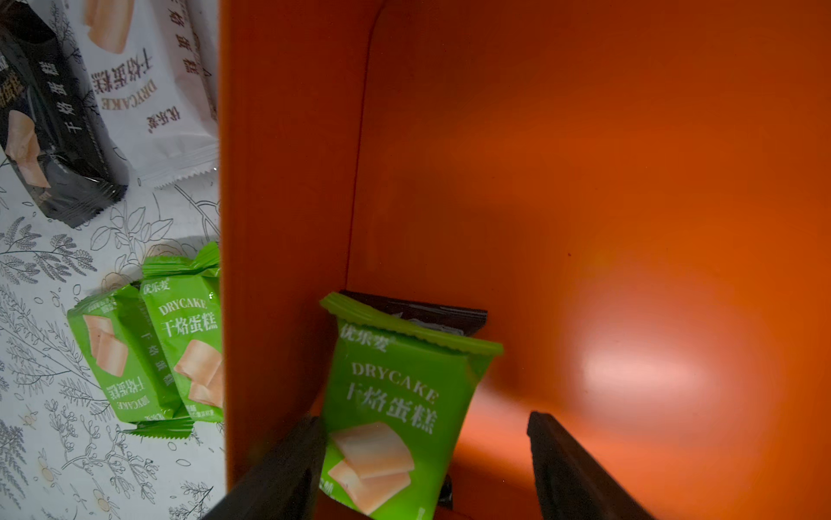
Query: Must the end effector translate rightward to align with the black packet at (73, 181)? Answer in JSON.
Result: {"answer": false}
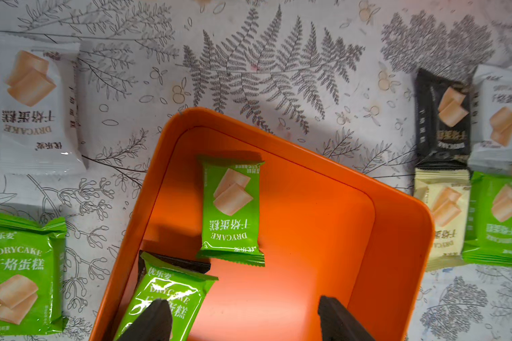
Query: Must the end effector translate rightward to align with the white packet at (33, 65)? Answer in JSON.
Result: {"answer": false}
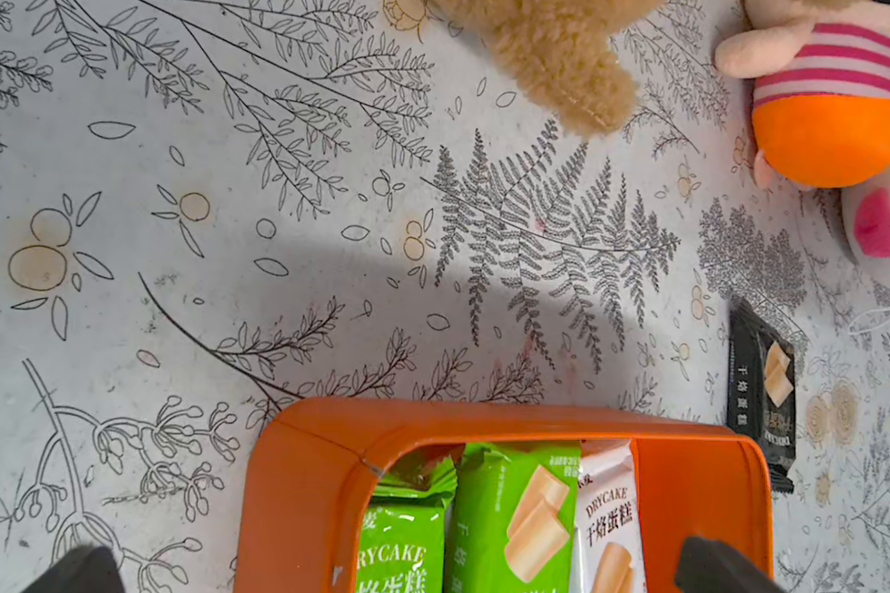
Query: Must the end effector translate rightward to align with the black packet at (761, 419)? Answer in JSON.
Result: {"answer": true}
